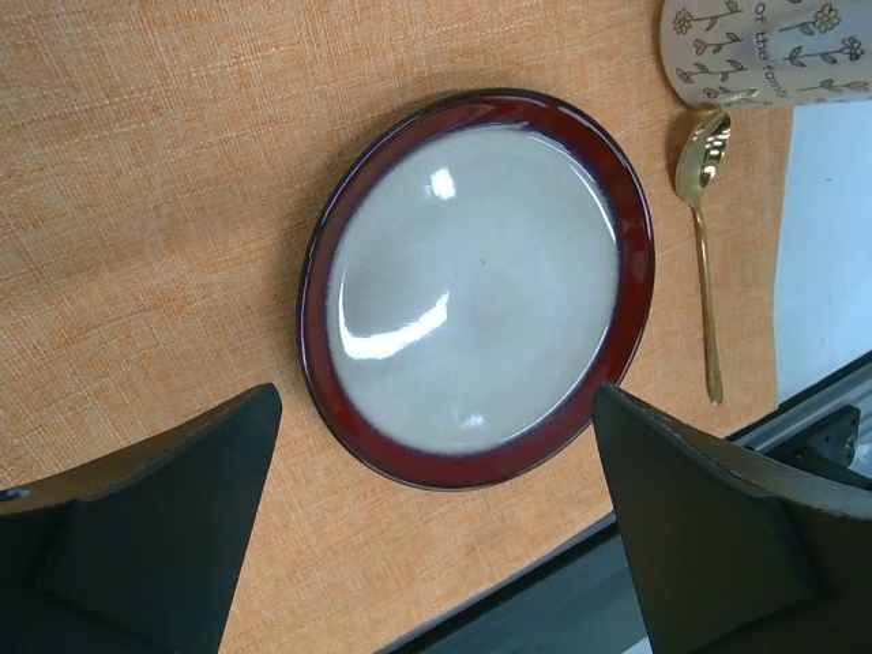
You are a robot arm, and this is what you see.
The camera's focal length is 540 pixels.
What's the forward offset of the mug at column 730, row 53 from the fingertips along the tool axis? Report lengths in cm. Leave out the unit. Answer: 18.0
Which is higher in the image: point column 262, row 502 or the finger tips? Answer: The finger tips.
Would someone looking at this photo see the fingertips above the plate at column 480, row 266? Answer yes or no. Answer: No.
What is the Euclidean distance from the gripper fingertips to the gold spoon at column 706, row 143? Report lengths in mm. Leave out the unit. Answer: 251
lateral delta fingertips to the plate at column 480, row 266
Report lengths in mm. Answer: right 22
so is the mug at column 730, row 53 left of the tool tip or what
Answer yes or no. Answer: No.
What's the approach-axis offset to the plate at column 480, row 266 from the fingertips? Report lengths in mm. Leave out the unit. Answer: 113
